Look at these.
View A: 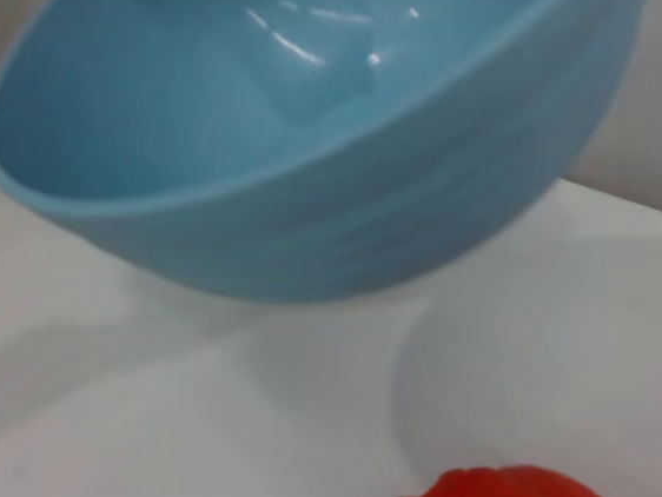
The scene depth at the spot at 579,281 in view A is 30.6 centimeters.
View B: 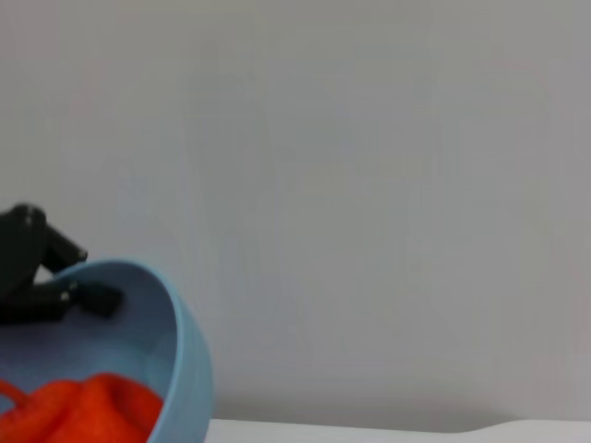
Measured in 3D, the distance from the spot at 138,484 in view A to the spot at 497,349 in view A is 14.7 centimeters.
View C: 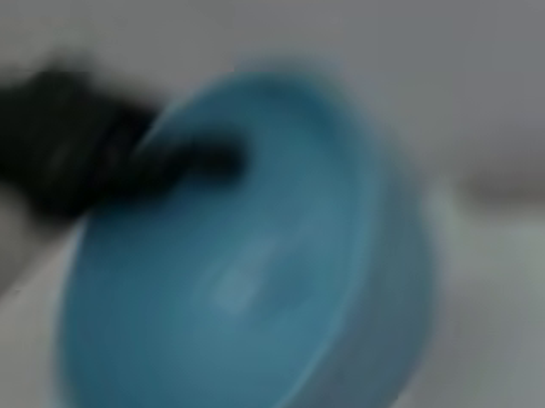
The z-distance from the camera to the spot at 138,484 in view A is 27.0 centimeters.
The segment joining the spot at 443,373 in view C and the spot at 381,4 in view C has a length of 17.4 centimeters.
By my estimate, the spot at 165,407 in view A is 29.6 centimeters from the camera.
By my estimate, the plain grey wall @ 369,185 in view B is 43.1 centimeters from the camera.
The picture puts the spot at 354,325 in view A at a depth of 30.9 centimeters.
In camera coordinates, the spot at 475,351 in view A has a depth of 28.4 centimeters.
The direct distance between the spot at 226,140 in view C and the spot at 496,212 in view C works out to 19.7 centimeters.
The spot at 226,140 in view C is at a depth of 41.9 centimeters.
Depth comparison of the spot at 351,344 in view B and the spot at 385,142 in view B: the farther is the spot at 351,344 in view B.
